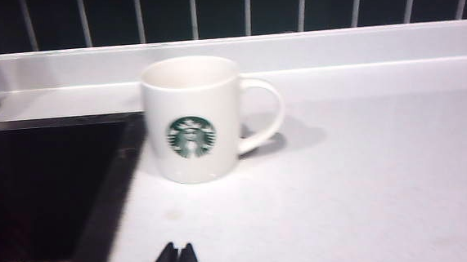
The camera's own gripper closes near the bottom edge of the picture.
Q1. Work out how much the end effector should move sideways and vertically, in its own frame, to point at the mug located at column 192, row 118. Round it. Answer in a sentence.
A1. The sideways and vertical offset from the gripper's axis to the mug located at column 192, row 118 is 0.01 m left and 0.07 m down.

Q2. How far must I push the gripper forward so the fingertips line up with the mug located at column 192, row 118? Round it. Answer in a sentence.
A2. The mug located at column 192, row 118 lies ahead of the gripper tips, along the gripper axis, by 0.18 m.

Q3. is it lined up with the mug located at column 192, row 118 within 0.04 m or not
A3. No.

